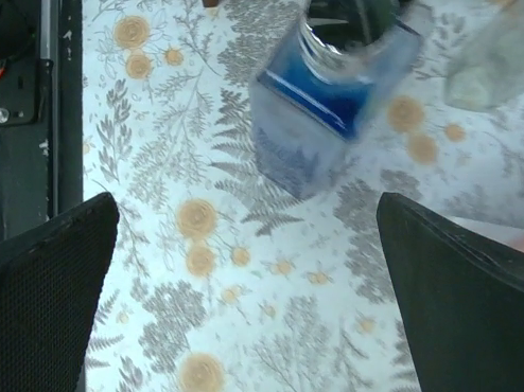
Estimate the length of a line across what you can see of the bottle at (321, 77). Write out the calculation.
Physical size ≈ 5.1 cm
Edges: (277, 46), (373, 115)
Apparent size = √((373 - 277)² + (115 - 46)²) = 118 px
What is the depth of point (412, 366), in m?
0.425
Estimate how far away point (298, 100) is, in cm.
19.5
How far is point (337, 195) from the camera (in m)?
0.459
